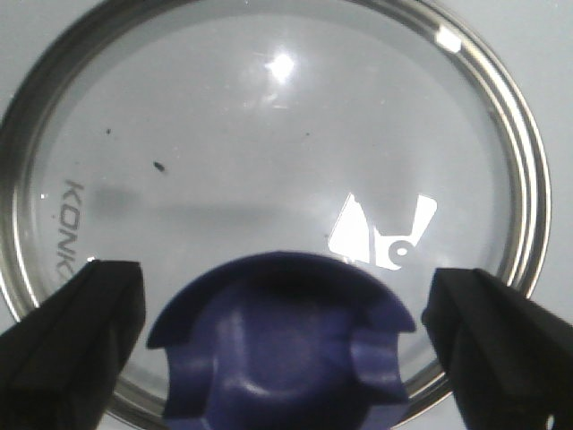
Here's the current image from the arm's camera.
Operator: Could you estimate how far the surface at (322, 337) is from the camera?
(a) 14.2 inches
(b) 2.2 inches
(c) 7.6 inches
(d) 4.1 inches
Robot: (d) 4.1 inches
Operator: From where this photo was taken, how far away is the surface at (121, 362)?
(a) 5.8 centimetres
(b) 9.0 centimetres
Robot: (b) 9.0 centimetres
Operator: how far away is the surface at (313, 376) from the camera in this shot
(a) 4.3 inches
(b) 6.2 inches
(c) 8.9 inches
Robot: (a) 4.3 inches
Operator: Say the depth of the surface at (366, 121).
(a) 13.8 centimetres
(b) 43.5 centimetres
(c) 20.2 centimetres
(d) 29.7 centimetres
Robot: (a) 13.8 centimetres
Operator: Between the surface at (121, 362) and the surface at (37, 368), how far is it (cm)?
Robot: 2.3 centimetres
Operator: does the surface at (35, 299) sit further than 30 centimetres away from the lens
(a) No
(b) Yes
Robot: (a) No
